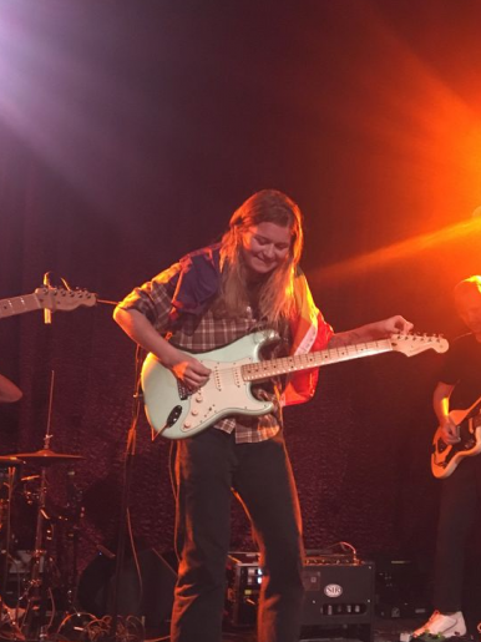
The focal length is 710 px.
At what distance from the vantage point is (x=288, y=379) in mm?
2817

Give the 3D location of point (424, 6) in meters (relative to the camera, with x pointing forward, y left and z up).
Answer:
(4.82, -1.24, 2.10)

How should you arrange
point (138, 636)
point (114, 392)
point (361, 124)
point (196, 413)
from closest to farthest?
point (196, 413), point (138, 636), point (114, 392), point (361, 124)

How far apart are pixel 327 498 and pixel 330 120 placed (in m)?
2.73

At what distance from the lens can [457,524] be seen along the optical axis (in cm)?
396

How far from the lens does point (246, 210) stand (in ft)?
8.92

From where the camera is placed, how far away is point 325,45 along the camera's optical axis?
4948mm

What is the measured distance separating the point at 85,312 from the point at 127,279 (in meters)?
0.34

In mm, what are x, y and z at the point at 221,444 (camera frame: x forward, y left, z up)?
(2521, 69, -443)

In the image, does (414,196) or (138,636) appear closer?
(138,636)

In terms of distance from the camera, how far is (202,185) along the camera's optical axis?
4.90 meters

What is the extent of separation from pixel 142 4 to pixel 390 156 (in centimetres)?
205

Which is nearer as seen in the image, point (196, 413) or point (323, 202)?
point (196, 413)

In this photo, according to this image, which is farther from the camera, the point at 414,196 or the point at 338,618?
the point at 414,196

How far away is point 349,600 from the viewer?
141 inches

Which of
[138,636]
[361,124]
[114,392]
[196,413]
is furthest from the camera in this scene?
[361,124]

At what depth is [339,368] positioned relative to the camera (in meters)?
5.03

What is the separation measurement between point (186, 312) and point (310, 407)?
2.46m

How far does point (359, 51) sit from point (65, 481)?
3.48 meters

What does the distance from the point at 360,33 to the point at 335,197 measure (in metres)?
1.11

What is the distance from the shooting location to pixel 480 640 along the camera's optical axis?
3.56 meters

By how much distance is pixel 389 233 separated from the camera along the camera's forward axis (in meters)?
5.35

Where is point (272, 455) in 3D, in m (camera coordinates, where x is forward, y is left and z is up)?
(2.57, -0.12, -0.49)
